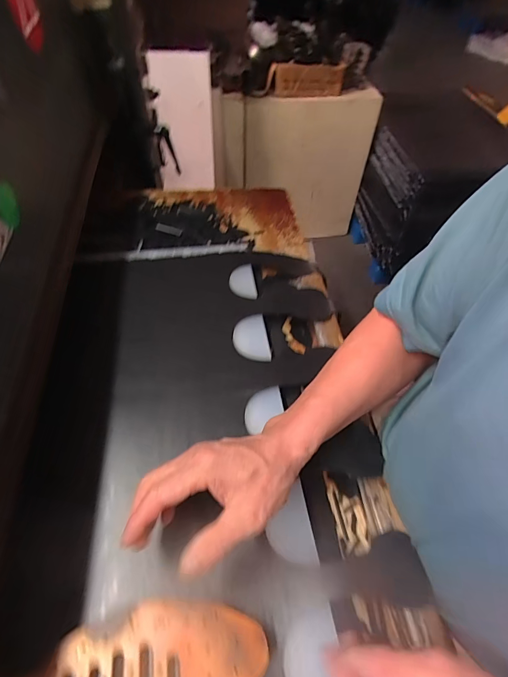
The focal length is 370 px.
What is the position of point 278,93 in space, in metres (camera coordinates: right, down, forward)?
(0.097, -0.973, 1.480)

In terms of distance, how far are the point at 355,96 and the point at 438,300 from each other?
152.6 cm

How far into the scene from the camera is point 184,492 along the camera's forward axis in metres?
0.284

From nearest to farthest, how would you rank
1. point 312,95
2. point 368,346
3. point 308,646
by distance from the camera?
1. point 308,646
2. point 368,346
3. point 312,95

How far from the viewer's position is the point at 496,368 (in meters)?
0.279

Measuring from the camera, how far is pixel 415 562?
343 millimetres

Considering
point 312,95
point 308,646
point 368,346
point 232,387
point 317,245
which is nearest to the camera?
point 308,646

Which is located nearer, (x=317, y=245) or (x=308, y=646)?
(x=308, y=646)

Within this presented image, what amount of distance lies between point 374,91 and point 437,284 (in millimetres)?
1591

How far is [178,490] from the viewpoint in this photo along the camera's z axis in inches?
11.15

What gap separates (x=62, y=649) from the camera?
0.283 m

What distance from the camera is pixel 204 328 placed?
1.739ft

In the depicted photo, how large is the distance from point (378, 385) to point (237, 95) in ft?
4.822

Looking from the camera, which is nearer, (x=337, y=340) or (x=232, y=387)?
(x=232, y=387)

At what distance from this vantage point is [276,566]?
0.342 meters

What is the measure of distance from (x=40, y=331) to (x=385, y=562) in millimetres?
445

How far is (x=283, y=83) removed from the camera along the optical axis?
1.464 m

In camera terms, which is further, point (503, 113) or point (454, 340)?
point (503, 113)

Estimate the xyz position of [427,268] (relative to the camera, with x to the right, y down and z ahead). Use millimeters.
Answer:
(157, -63, 337)

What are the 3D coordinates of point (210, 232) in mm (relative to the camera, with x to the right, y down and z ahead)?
(-80, -197, 692)

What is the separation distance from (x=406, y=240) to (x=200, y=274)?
1324 mm

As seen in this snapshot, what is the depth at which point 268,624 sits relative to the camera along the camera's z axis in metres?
0.317

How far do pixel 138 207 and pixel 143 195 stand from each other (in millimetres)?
29
